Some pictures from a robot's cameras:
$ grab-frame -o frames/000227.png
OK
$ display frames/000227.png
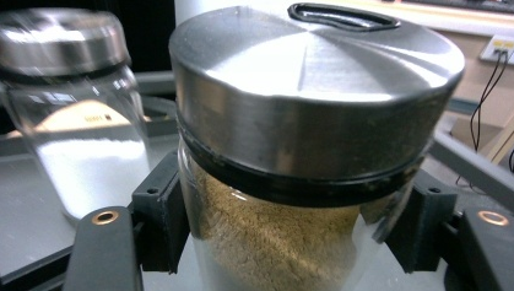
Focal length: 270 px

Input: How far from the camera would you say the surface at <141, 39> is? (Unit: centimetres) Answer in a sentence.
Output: From where the picture was taken, the surface at <141, 39> is about 134.3 centimeters away.
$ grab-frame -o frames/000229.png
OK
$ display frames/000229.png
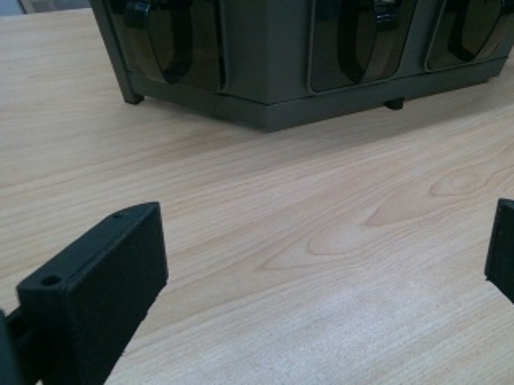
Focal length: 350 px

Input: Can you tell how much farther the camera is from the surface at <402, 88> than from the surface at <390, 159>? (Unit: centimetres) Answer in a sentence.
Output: Relative to the surface at <390, 159>, the surface at <402, 88> is further back by 3.7 centimeters.
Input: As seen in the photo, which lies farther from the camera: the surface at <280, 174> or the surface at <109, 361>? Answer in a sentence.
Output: Depth comparison of the surface at <280, 174> and the surface at <109, 361>: the farther is the surface at <280, 174>.
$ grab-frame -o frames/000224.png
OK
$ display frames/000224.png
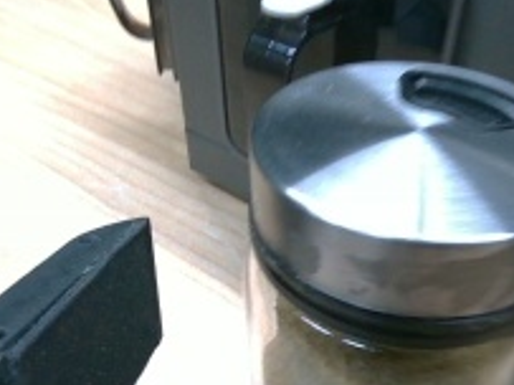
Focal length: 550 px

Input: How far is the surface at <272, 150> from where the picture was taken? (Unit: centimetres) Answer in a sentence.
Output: By my estimate, the surface at <272, 150> is 8.3 centimeters from the camera.
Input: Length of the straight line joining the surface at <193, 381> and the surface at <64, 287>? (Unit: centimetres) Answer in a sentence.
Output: The estimated distance from the surface at <64, 287> to the surface at <193, 381> is 11.9 centimeters.
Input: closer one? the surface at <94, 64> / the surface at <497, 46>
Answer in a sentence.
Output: Of the surface at <94, 64> and the surface at <497, 46>, the one in front from the camera's view is the surface at <497, 46>.
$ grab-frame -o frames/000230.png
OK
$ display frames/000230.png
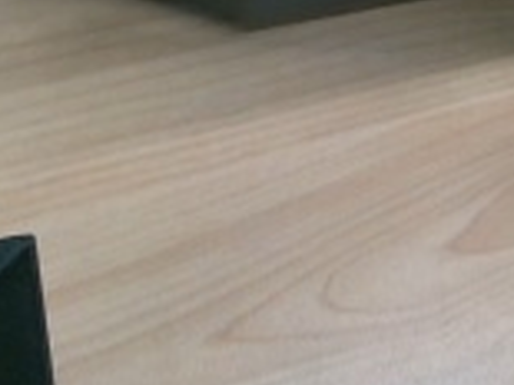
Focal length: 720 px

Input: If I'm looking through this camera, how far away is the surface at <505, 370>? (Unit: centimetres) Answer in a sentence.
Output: Measured from the camera, the surface at <505, 370> is 15.4 centimeters away.
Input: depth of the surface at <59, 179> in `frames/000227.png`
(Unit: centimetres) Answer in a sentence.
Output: Seen from the camera, the surface at <59, 179> in `frames/000227.png` lies at a depth of 16.3 centimeters.
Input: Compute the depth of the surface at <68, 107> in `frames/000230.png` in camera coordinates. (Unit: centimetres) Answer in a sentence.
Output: From the lens, the surface at <68, 107> in `frames/000230.png` is about 20.4 centimeters away.
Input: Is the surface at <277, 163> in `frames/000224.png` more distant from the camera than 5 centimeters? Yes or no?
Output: yes
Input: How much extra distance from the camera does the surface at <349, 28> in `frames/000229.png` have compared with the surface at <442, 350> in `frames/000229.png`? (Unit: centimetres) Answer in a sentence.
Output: The depth gap between the surface at <442, 350> in `frames/000229.png` and the farther surface at <349, 28> in `frames/000229.png` is 6.6 centimeters.
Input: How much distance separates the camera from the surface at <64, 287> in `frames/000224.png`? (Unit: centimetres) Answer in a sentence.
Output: The surface at <64, 287> in `frames/000224.png` has a depth from the camera of 7.4 centimeters.
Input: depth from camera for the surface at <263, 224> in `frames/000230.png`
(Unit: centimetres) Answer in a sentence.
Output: The surface at <263, 224> in `frames/000230.png` has a depth from the camera of 17.9 centimeters.
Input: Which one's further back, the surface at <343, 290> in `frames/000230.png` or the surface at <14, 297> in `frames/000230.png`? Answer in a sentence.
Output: Out of the surface at <343, 290> in `frames/000230.png` and the surface at <14, 297> in `frames/000230.png`, the one further from the camera is the surface at <343, 290> in `frames/000230.png`.
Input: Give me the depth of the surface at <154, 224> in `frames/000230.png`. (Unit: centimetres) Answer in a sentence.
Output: The camera depth at the surface at <154, 224> in `frames/000230.png` is 17.8 centimeters.
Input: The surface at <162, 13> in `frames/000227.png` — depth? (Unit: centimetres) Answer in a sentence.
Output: The camera sees the surface at <162, 13> in `frames/000227.png` at a depth of 130.6 centimeters.
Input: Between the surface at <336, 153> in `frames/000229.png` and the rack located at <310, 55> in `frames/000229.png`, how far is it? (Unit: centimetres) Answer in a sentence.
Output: From the rack located at <310, 55> in `frames/000229.png` to the surface at <336, 153> in `frames/000229.png` it is 6.3 centimeters.
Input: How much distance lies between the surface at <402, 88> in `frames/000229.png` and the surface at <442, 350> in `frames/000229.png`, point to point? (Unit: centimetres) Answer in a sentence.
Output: A straight line from the surface at <402, 88> in `frames/000229.png` to the surface at <442, 350> in `frames/000229.png` would be 19.1 centimeters long.
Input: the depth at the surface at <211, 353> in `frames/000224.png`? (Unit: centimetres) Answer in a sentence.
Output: In camera coordinates, the surface at <211, 353> in `frames/000224.png` has a depth of 19.2 centimeters.
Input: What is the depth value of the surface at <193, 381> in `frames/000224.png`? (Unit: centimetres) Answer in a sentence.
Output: The z-distance from the camera to the surface at <193, 381> in `frames/000224.png` is 18.3 centimeters.
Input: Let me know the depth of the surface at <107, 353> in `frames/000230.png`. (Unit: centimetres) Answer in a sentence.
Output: Relative to the camera, the surface at <107, 353> in `frames/000230.png` sits at a depth of 15.5 centimeters.
